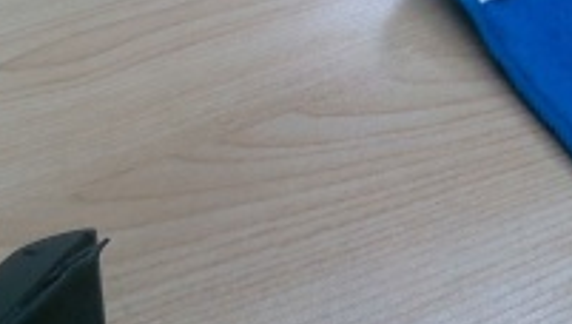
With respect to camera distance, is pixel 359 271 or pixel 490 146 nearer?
pixel 359 271

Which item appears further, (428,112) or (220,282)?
(428,112)

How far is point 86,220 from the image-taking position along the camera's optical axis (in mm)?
152

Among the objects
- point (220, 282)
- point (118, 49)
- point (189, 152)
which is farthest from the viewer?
point (118, 49)

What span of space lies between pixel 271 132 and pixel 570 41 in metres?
0.096

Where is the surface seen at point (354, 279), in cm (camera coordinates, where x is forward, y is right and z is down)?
(14.2, 1.6, 2.8)

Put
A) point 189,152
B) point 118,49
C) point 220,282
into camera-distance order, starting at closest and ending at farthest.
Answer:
1. point 220,282
2. point 189,152
3. point 118,49

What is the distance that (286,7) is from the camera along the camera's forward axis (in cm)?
20.1

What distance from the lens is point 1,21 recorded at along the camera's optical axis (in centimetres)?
19.7

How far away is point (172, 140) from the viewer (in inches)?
6.59

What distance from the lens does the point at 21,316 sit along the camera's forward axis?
7.0cm

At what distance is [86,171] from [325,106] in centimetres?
6.7

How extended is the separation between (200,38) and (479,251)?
104mm

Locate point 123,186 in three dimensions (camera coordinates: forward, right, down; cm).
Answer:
(15.8, -4.1, 0.6)

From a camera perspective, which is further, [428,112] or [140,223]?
[428,112]

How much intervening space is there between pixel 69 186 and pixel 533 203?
0.118m

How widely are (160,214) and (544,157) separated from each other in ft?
0.333

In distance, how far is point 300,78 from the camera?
0.597 ft

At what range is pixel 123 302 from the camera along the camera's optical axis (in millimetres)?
138

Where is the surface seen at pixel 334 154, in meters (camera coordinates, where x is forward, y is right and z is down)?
(0.165, 0.013, -0.002)

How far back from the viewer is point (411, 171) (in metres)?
0.161

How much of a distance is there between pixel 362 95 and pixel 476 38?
4.4 centimetres

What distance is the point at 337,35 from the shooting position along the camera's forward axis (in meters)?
0.193
